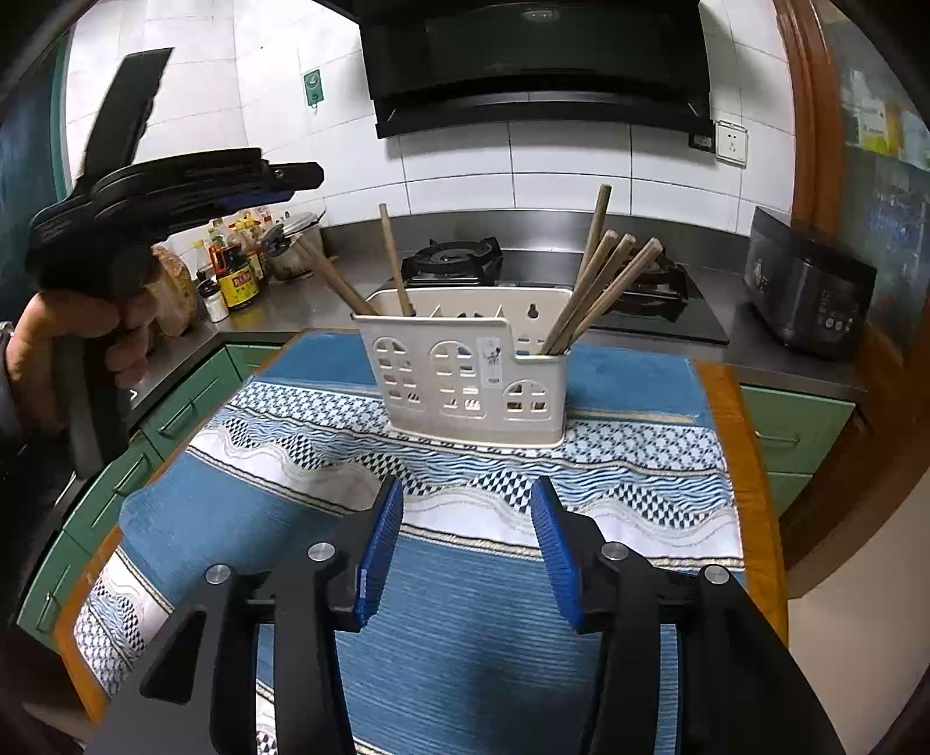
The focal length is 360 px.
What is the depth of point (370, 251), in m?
1.097
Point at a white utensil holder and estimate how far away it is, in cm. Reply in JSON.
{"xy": [460, 370], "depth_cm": 31.0}
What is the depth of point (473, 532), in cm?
28.4
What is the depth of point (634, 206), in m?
0.792
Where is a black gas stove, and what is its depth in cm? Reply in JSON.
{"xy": [663, 302], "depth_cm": 62.7}
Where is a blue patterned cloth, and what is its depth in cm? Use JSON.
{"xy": [469, 659], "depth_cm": 20.0}
